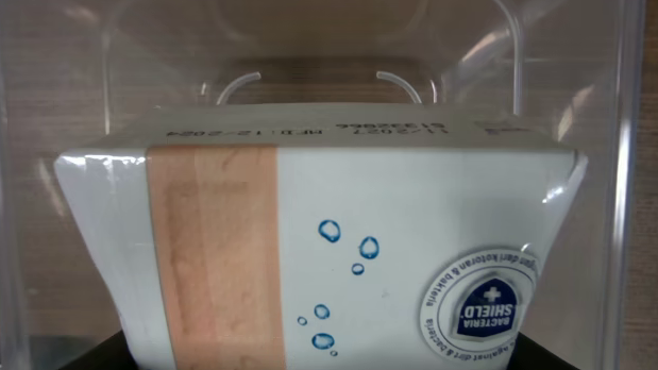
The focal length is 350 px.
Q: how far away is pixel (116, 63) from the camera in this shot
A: approx. 17 centimeters
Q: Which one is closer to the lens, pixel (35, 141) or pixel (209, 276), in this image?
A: pixel (209, 276)
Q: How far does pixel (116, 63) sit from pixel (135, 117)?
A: approx. 3 centimeters
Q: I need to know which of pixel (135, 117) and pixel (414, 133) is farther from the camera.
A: pixel (135, 117)
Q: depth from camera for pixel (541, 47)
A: approx. 16 centimeters
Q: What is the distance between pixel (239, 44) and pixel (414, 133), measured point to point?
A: approx. 14 centimeters
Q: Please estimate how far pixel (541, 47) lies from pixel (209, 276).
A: approx. 18 centimeters
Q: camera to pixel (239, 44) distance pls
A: approx. 17 centimeters
